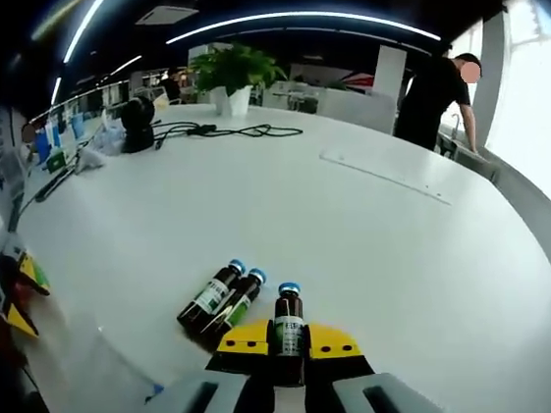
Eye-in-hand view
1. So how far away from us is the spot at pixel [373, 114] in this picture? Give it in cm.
106.4
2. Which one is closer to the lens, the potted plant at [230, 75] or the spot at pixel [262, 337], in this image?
spot at pixel [262, 337]
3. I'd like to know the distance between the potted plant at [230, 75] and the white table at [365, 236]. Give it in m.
0.711
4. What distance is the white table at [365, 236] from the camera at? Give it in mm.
217
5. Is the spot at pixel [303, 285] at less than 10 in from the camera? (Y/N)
Y
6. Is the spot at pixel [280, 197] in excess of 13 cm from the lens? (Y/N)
Y
